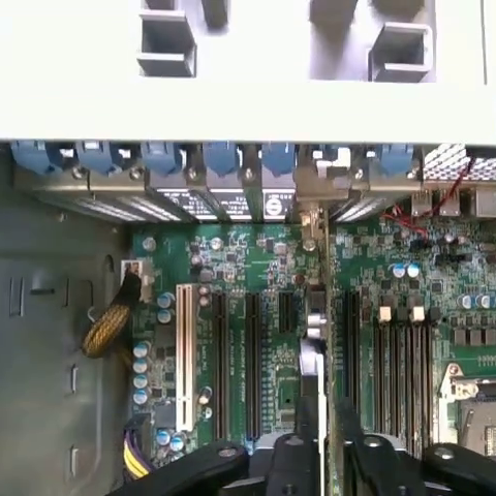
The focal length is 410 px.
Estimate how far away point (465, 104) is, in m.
0.112
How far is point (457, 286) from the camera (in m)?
0.266
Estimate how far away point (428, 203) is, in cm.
25.2
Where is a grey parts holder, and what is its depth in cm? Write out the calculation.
Location: (402, 51)
Edge pixels: (369, 52), (433, 52)
Span in the image = 433 − 369 = 64 px
Physical span ≈ 4.3 cm
Depth = focal length × physical span ÷ span in the image = 410 × 4.3 ÷ 64 = 27.5 cm
